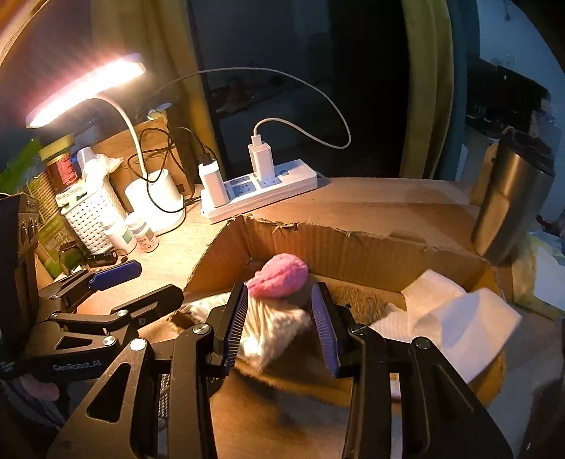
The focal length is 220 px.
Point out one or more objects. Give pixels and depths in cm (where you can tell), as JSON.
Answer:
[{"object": "metal tumbler", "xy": [512, 198]}, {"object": "folded white tissue", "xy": [448, 318], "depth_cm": 10.6}, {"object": "lit desk lamp", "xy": [85, 88]}]

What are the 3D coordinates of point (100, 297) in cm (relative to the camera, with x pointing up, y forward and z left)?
(-10.3, 24.2, 27.8)

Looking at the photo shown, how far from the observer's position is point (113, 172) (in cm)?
31.6

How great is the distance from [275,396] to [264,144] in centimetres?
33.0

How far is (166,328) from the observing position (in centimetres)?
20.7

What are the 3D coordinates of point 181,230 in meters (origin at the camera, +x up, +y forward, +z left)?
(0.001, 0.327, 0.157)

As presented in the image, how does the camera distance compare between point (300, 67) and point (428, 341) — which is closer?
point (428, 341)

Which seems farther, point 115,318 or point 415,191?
point 415,191

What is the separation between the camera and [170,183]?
1.105 feet

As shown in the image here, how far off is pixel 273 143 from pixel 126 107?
1.454ft

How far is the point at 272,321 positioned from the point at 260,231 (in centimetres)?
10.1

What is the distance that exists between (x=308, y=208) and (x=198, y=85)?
0.326 metres

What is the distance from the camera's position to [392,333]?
0.488 ft

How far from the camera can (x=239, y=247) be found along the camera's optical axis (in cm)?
23.1

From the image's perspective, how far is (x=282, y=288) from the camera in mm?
162

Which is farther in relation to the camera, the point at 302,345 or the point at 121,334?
the point at 302,345

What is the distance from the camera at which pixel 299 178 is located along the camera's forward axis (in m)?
0.338

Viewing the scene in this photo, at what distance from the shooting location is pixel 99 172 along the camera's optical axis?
26.0 centimetres
